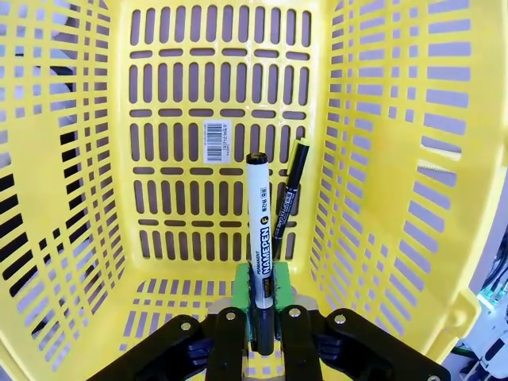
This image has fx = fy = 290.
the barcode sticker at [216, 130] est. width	2.5 centimetres
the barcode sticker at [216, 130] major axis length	4.0 centimetres
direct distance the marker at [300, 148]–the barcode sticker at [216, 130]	7.8 centimetres
